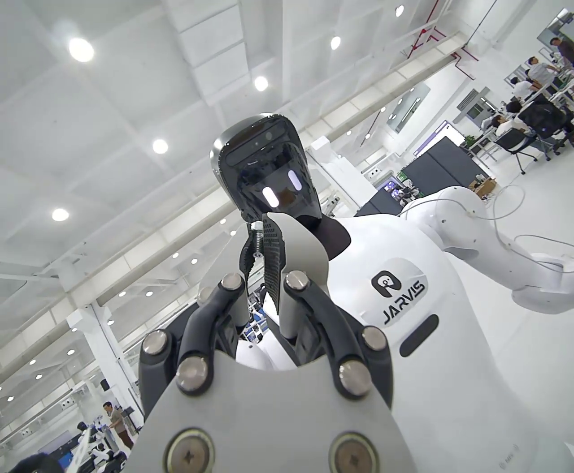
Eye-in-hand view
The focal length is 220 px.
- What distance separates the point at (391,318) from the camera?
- 0.248 metres
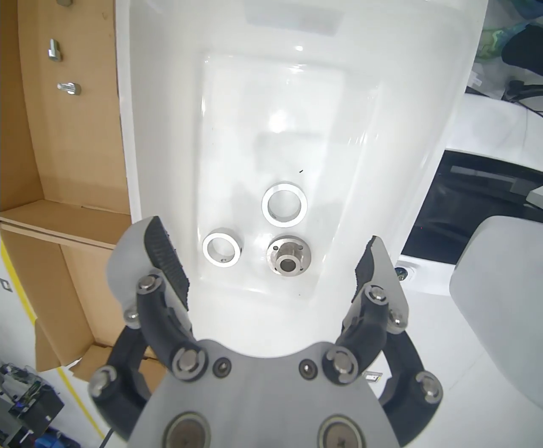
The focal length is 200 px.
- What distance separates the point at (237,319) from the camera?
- 0.317 metres
